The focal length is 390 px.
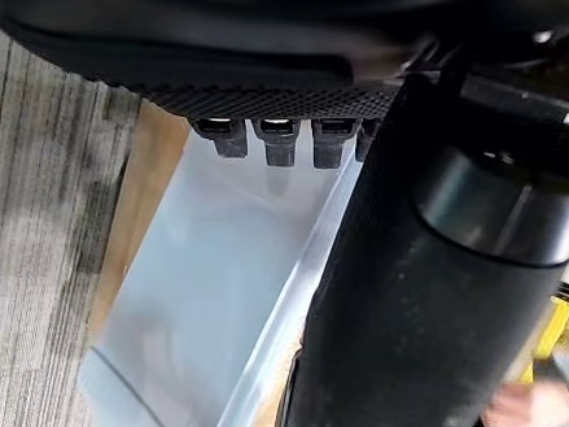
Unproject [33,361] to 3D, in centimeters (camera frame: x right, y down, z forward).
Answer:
(-43.5, 25.5, 73.8)

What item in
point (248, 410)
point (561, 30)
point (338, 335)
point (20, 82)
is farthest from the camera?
point (20, 82)

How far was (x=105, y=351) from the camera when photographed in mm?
556

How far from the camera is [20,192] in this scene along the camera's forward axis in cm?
62.2

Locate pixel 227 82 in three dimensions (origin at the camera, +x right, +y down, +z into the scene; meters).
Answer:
(-0.009, -0.021, 0.063)

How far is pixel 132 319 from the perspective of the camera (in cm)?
53.1

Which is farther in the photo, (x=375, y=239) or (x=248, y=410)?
(x=248, y=410)

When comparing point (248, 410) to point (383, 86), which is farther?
point (248, 410)

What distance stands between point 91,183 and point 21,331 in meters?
0.273

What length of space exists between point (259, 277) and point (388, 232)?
324 millimetres

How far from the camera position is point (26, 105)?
22.96 inches

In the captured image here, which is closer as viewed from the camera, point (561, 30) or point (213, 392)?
point (561, 30)

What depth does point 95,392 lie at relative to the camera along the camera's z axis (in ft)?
1.792

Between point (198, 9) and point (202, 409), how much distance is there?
40.3cm

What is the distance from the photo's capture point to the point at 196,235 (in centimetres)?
47.1

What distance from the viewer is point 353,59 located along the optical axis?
0.055 meters

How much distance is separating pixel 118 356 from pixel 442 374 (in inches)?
21.41

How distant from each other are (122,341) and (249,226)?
0.862 ft

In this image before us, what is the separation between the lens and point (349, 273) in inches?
2.54

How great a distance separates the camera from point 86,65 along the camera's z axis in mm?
59

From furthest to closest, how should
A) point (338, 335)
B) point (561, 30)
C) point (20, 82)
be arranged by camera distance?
1. point (20, 82)
2. point (338, 335)
3. point (561, 30)

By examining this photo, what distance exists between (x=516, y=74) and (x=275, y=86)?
0.036 m

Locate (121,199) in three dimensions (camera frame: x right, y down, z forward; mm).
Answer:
(-289, -27, 728)
